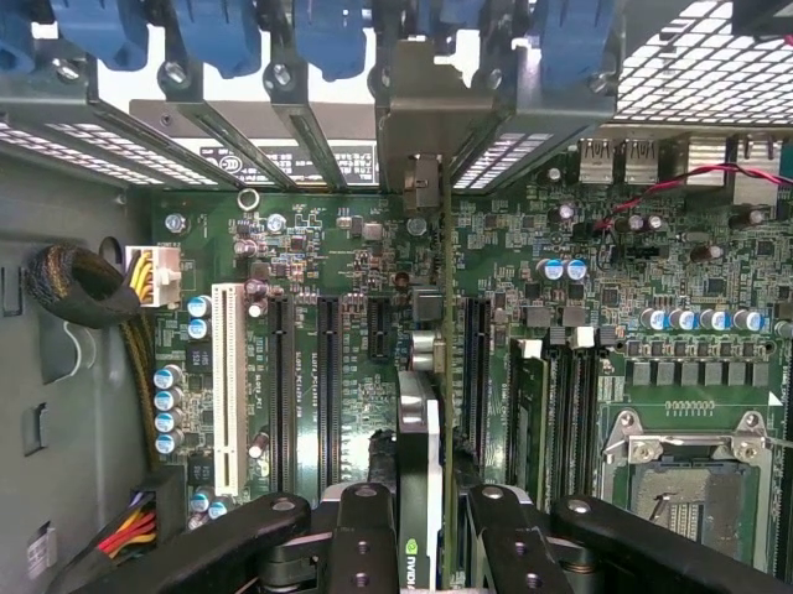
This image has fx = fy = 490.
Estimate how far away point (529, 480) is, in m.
0.20
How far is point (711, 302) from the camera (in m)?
0.21
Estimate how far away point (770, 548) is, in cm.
21.6
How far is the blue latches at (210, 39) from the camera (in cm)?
8.4
